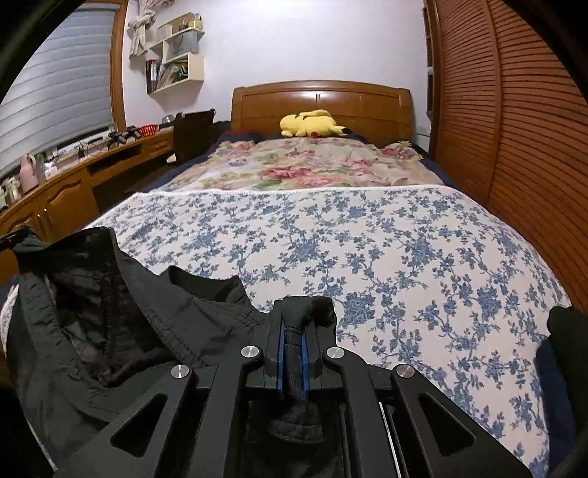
The yellow plush toy at (312, 123) and the wooden headboard at (320, 99) sit about 0.27 meters from each other.
The camera sees the yellow plush toy at (312, 123) at a depth of 1.41 meters.
In this image, the depth of pixel (269, 80) is roughly 1.46 meters.
In this image, the depth of the wooden headboard at (320, 99) is roughly 1.45 meters.
Looking at pixel (344, 66) and pixel (176, 100), the camera sits closer to pixel (344, 66).
Along the camera's viewing axis, pixel (332, 99) is 1.43 meters out.
From the camera's viewpoint, the farther of pixel (189, 192) and pixel (267, 61) is pixel (267, 61).
In this image, the depth of pixel (263, 110) is roughly 1.55 meters.
